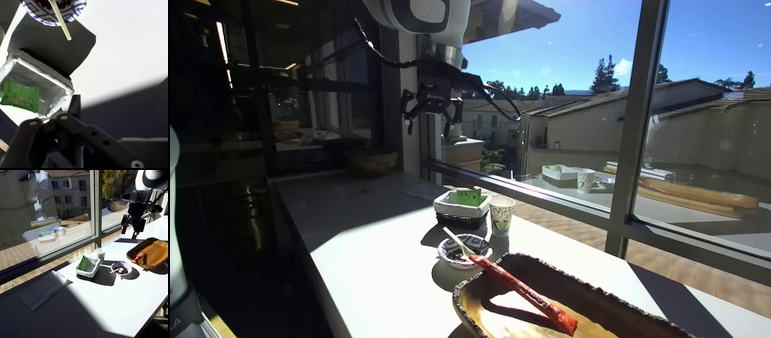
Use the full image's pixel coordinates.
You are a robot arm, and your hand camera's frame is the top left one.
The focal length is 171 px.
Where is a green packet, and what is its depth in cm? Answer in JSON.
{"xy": [21, 96], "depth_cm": 47.0}
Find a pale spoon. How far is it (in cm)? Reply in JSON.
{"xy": [62, 23], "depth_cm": 37.8}
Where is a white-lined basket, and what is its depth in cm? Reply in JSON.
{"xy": [49, 75], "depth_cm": 43.0}
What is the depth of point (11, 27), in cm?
43.1
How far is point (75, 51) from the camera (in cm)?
48.7
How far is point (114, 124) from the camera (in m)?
0.696
